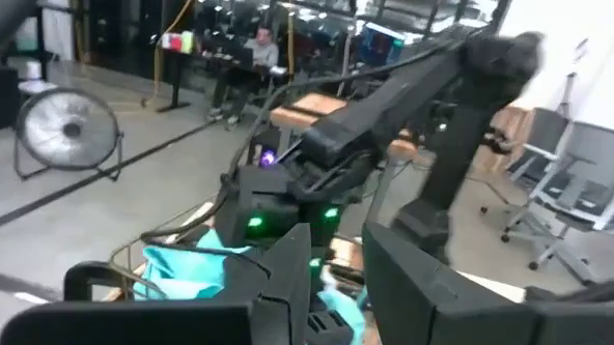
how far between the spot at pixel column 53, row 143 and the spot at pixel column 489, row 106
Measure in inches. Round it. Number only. 106
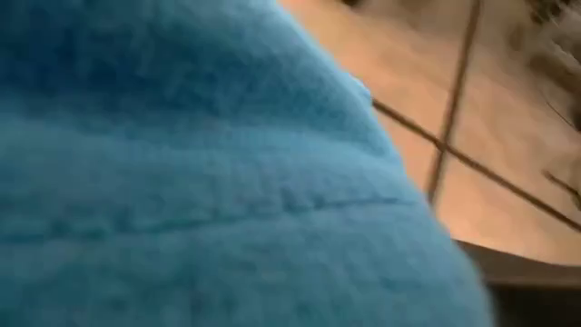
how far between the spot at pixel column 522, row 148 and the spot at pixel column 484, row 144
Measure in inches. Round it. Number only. 14
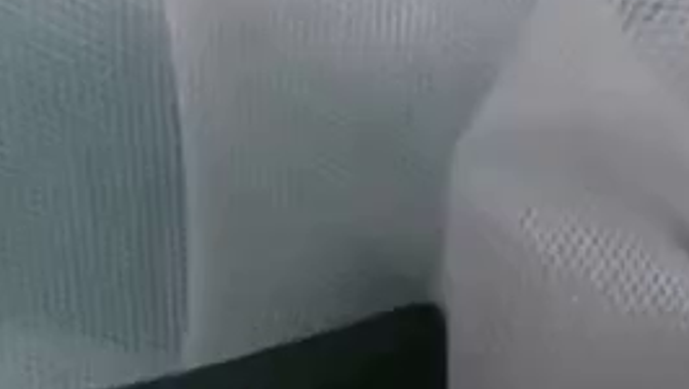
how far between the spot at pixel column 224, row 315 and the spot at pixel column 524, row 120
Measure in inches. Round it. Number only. 2
